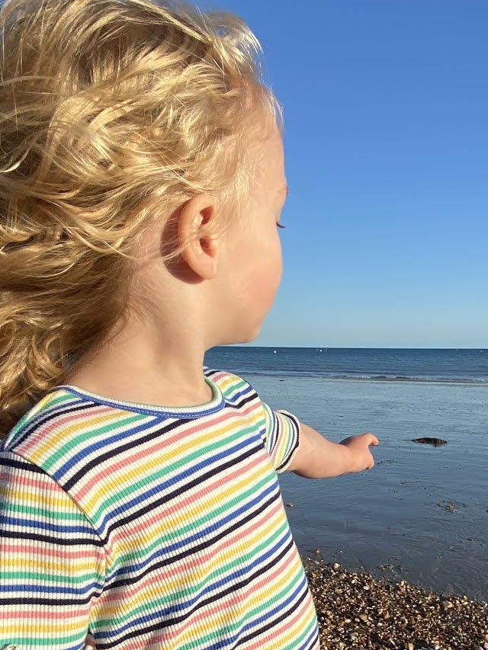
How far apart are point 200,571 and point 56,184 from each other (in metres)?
0.77

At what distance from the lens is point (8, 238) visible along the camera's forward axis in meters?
1.50

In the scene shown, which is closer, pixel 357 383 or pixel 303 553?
pixel 303 553

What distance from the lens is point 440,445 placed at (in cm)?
1628

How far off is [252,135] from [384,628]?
497cm

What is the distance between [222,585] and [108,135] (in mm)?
880

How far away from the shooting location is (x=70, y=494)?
3.94ft

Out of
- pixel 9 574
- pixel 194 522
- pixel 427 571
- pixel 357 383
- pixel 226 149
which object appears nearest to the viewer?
pixel 9 574

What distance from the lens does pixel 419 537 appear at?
8756 millimetres

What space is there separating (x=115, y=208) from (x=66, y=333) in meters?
0.27

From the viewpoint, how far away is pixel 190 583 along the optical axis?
134 centimetres

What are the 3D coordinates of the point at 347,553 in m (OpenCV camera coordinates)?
(1.21, 2.69, 8.16)

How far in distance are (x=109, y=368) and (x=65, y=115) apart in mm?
458

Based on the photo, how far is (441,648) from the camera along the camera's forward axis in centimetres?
513

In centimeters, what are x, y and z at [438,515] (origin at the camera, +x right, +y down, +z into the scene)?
(277, 270, 981)

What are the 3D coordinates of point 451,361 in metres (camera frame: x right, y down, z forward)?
(22.22, 4.02, 76.35)

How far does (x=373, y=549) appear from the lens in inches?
327

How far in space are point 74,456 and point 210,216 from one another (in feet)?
1.99

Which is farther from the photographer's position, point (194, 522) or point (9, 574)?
point (194, 522)

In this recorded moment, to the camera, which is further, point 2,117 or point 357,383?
point 357,383

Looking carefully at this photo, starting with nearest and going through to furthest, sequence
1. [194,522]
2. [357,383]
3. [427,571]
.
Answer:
[194,522] → [427,571] → [357,383]

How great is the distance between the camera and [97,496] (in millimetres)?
1236

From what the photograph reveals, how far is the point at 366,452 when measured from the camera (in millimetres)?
2441
